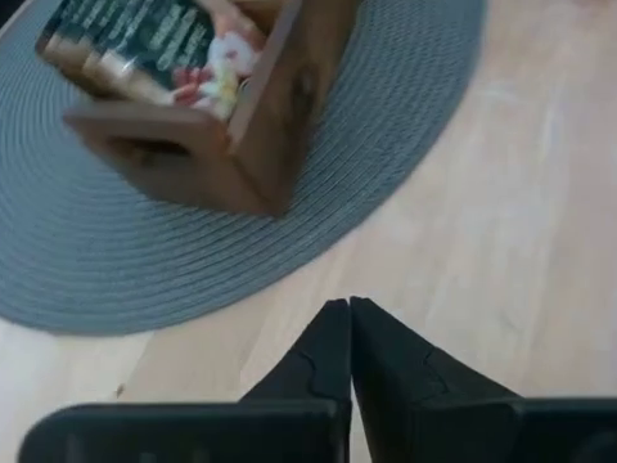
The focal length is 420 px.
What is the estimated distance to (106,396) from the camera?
0.18 metres

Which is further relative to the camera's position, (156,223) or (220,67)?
(156,223)

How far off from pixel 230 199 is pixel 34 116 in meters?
0.19

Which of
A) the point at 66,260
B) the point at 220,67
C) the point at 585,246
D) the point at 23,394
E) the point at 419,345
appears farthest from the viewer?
the point at 66,260

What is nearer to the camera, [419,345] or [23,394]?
[419,345]

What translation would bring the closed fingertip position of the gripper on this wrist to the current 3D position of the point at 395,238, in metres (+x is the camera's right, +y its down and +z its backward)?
(0.026, -0.017, -0.061)

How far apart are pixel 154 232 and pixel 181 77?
0.08 meters

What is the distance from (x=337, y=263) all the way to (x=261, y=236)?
38mm

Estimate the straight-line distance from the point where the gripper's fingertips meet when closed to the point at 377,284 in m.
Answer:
0.06

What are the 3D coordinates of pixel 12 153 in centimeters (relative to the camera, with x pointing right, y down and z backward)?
(-19.6, -5.1, -27.2)

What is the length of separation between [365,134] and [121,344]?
14.8cm

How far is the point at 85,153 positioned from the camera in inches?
9.90

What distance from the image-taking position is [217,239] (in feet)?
0.64

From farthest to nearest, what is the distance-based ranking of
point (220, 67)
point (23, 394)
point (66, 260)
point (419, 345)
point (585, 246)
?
point (66, 260) → point (23, 394) → point (220, 67) → point (585, 246) → point (419, 345)

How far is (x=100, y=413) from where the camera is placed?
34 millimetres

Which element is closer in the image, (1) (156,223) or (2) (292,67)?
(2) (292,67)

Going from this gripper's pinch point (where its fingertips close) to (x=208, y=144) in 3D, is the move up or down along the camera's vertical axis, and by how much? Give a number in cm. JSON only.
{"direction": "up", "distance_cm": 5.2}

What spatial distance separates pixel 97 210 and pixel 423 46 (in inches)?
7.60

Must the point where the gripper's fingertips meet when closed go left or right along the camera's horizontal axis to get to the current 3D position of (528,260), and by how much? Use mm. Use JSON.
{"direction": "right", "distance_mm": 71}

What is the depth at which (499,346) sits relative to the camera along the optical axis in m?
0.14

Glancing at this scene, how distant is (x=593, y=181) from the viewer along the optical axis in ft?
0.51

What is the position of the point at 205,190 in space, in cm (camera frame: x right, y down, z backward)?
(-4.7, -1.8, -18.7)

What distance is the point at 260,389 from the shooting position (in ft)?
0.20

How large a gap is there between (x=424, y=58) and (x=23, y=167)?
0.819ft

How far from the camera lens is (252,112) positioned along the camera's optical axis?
0.515ft

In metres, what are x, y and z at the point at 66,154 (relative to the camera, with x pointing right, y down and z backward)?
(-0.150, -0.047, -0.256)

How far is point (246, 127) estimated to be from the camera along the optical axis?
0.15m
